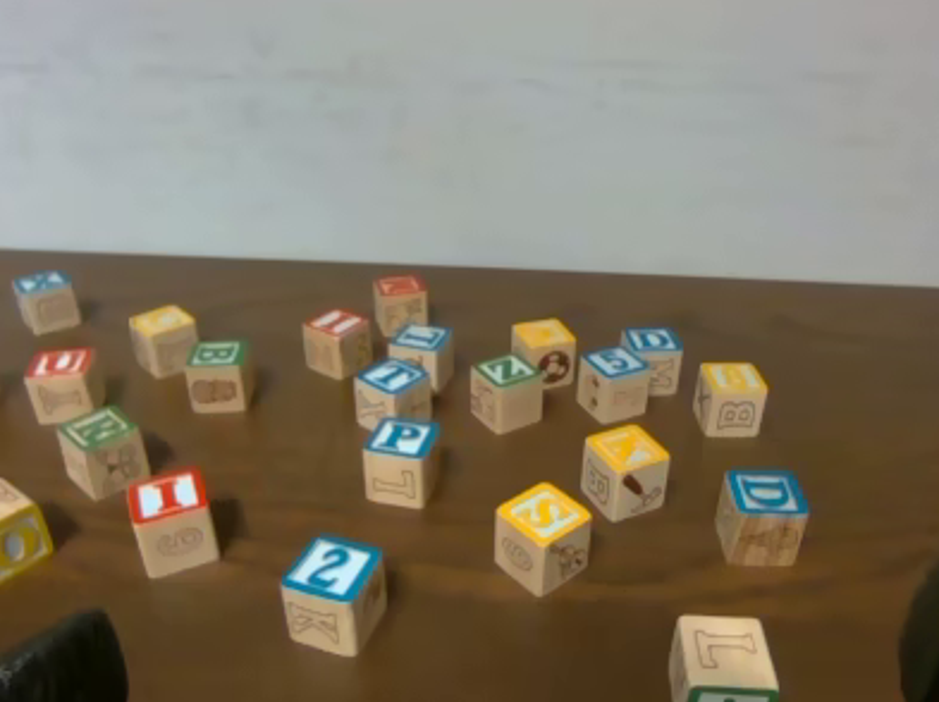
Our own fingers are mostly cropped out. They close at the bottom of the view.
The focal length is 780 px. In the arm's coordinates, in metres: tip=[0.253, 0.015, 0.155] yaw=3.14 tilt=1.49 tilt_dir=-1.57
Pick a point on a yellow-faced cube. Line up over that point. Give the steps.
Yellow-faced cube: at (541, 521)
Where the gripper would land: below the picture
Gap right in the picture ≈ 0.015 m
Gap up in the picture ≈ 0.180 m
Picture right, in the arm's axes = (cos(yaw), sin(yaw)) = (cos(3.14), sin(3.14)) = (-1.000, 0.002)
Picture up, in the arm's axes = (-sin(yaw), cos(yaw)) = (-0.002, -1.000)
Move = gap right × picture right + gap up × picture up = 0.015 × (-1.000, 0.002) + 0.180 × (-0.002, -1.000) = (-0.015, -0.180) m
Goal = tip + move = (0.253, 0.015) + (-0.015, -0.180) = (0.238, -0.165) m
Distance to move = √((-0.015)² + (-0.180)²) = 0.181 m
Lined up before moving (within 0.02 m)? 0.181 ≥ 0.02, so no
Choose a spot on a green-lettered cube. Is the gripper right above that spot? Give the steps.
Green-lettered cube: at (720, 657)
Where the gripper would land: below the picture
Gap right in the picture ≈ 0.072 m
Gap up in the picture ≈ 0.114 m
Picture right, in the arm's axes = (cos(yaw), sin(yaw)) = (cos(3.14), sin(3.14)) = (-1.000, 0.002)
Picture up, in the arm's axes = (-sin(yaw), cos(yaw)) = (-0.002, -1.000)
Move = gap right × picture right + gap up × picture up = 0.072 × (-1.000, 0.002) + 0.114 × (-0.002, -1.000) = (-0.072, -0.114) m
Goal = tip + move = (0.253, 0.015) + (-0.072, -0.114) = (0.181, -0.099) m
Distance to move = √((-0.072)² + (-0.114)²) = 0.135 m
Lined up (within 0.02 m)? 0.135 ≥ 0.02, so no
